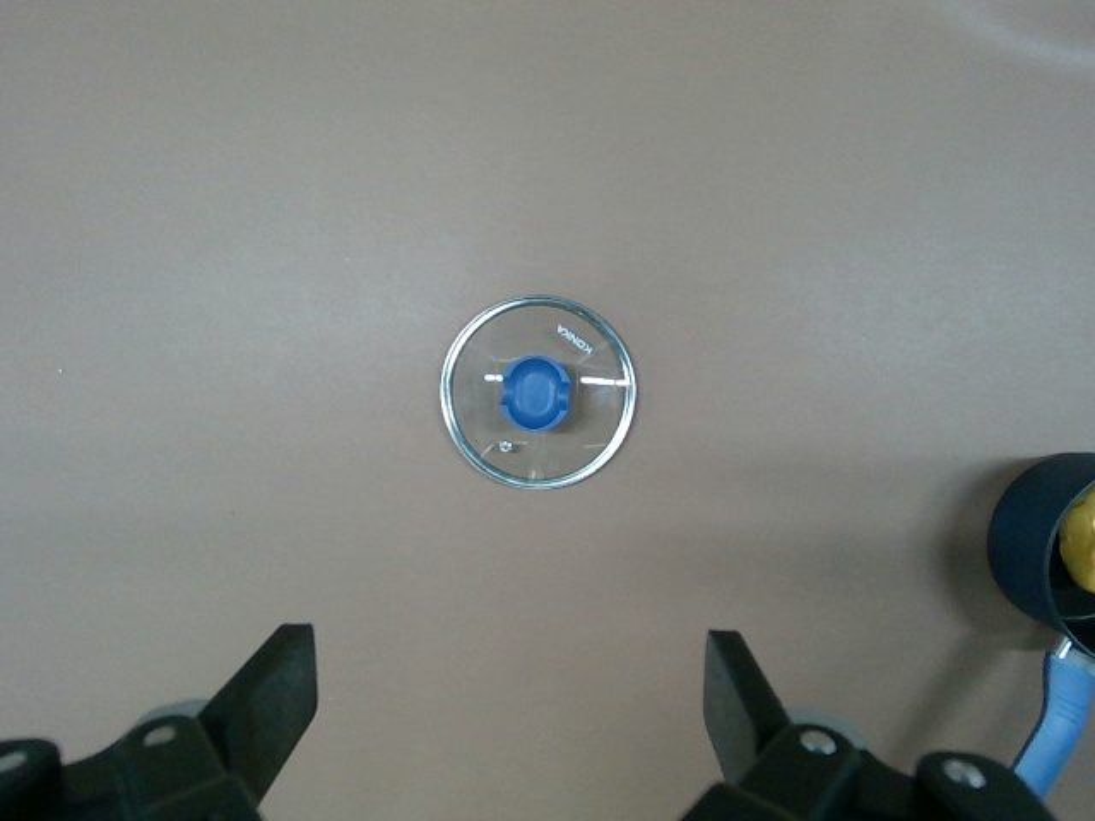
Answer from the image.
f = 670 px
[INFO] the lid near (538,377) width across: 17.4 centimeters.
